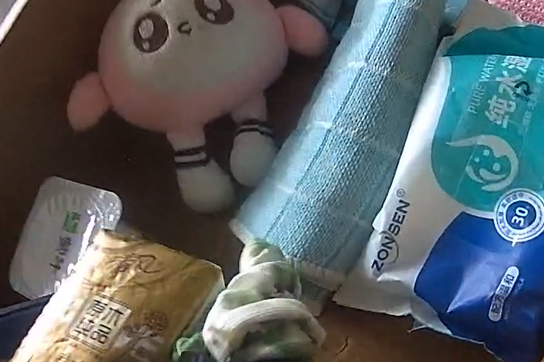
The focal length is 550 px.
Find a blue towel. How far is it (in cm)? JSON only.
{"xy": [325, 188], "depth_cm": 22.1}
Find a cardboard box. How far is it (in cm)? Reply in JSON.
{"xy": [68, 3], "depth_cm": 28.1}
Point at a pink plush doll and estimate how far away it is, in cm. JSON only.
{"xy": [194, 45], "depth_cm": 26.8}
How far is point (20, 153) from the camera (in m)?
0.287
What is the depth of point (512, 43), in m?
0.211
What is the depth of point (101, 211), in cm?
26.3
